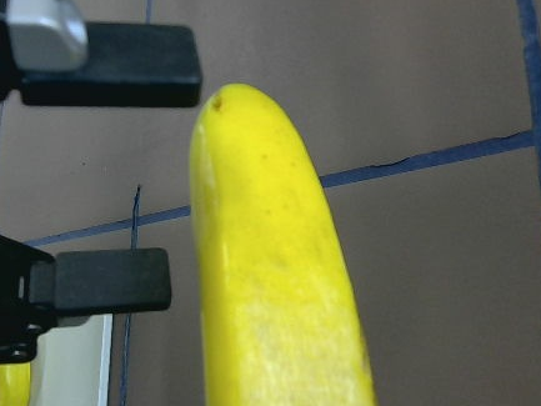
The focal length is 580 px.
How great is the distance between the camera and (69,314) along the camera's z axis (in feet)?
0.773

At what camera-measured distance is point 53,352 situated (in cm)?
66.3

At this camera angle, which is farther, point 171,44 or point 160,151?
point 160,151

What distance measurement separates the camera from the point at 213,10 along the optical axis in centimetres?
57.2

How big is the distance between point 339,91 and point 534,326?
215mm

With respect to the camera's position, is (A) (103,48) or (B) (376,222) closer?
(A) (103,48)

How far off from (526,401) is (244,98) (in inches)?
10.14

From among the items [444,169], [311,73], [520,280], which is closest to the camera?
[520,280]

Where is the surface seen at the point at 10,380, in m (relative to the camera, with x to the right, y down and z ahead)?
(-0.306, 0.209, 0.664)

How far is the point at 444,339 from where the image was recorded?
0.358 metres

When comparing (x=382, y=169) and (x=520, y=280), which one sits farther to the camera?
(x=382, y=169)

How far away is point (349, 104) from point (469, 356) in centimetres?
19.6

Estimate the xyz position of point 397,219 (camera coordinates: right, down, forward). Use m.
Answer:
(0.085, 0.011, 0.394)

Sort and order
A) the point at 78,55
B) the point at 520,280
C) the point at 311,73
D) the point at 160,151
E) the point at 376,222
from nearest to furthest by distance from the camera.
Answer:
the point at 78,55 < the point at 520,280 < the point at 376,222 < the point at 311,73 < the point at 160,151

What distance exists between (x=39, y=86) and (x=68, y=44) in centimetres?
1.5

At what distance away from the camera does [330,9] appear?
0.467 meters

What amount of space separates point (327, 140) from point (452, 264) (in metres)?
0.137

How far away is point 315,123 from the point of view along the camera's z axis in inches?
17.98

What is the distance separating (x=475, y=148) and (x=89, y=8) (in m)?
0.588

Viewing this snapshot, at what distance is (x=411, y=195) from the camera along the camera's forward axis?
0.390 metres

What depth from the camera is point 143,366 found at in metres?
0.548

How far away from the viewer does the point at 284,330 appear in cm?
12.5

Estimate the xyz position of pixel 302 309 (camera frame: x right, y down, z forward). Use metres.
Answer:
(0.007, 0.023, 0.128)
